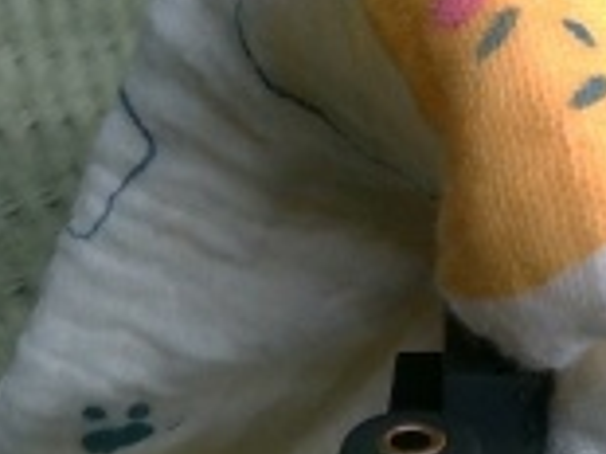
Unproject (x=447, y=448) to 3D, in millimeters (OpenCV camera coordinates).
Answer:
(12, 19, 70)

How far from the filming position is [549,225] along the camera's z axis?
0.071m

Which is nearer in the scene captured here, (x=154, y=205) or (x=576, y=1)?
(x=576, y=1)

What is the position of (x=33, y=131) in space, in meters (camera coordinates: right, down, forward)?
(-0.079, -0.028, 0.277)

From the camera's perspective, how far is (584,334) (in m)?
0.073

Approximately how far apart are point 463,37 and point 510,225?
0.018 m

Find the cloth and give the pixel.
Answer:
(432, 213)

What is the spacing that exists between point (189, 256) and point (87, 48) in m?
0.193

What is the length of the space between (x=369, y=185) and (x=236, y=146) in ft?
0.057

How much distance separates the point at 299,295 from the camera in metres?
0.127

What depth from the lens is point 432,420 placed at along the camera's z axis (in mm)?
74

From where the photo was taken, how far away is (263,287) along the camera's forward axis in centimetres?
12.5

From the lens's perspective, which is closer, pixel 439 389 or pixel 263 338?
pixel 439 389

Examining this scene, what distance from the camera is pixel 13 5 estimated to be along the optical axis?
29.6 centimetres

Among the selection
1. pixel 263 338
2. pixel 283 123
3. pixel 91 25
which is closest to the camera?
pixel 283 123

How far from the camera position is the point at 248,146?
110 mm

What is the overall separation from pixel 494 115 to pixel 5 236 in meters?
0.210

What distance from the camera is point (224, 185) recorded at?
4.53 inches
